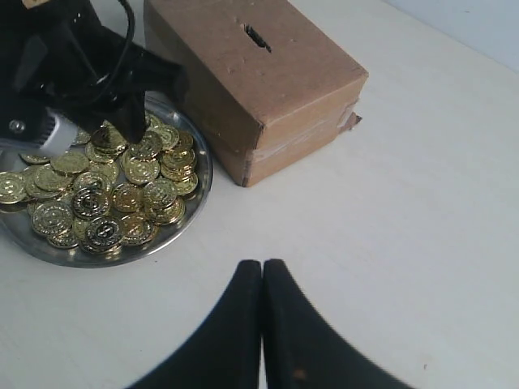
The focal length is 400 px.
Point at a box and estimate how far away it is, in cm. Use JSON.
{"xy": [268, 90], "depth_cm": 34.9}
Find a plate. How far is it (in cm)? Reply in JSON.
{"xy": [193, 198], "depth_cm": 38.7}
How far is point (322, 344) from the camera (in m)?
0.074
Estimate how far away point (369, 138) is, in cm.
47.9
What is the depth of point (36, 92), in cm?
25.3
